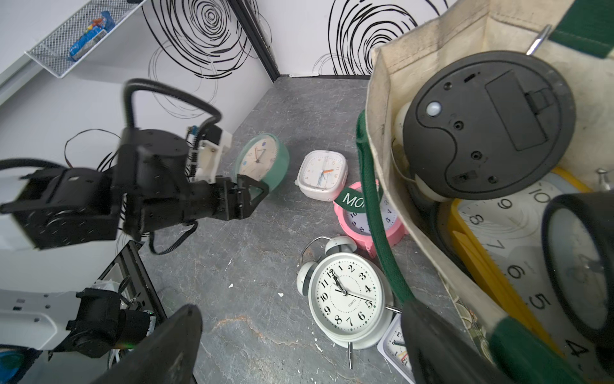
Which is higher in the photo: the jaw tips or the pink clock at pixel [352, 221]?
the pink clock at pixel [352, 221]

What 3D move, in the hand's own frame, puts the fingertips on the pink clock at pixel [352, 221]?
right 8.4cm, then down 11.5cm, then forward 23.7cm

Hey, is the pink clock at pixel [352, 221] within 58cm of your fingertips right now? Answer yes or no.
yes

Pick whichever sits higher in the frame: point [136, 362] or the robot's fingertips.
the robot's fingertips

